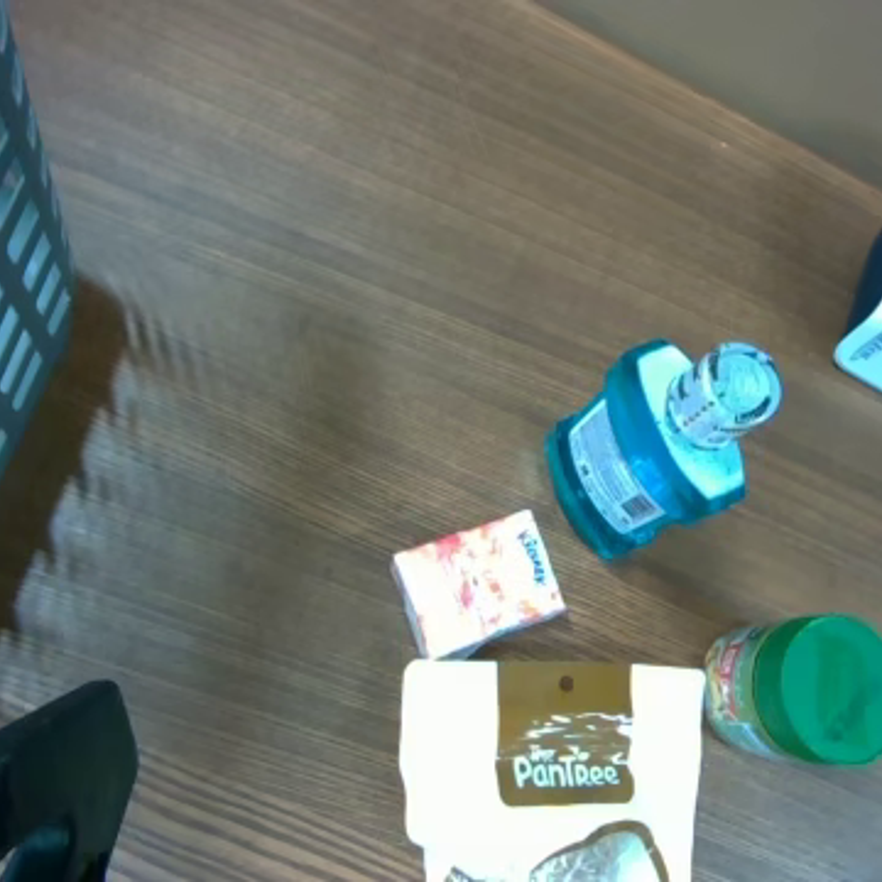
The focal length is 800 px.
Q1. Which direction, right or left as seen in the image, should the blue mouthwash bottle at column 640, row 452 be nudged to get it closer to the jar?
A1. right

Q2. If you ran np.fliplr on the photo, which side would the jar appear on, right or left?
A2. left

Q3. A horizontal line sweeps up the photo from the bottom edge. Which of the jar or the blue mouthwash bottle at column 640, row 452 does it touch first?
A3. the jar

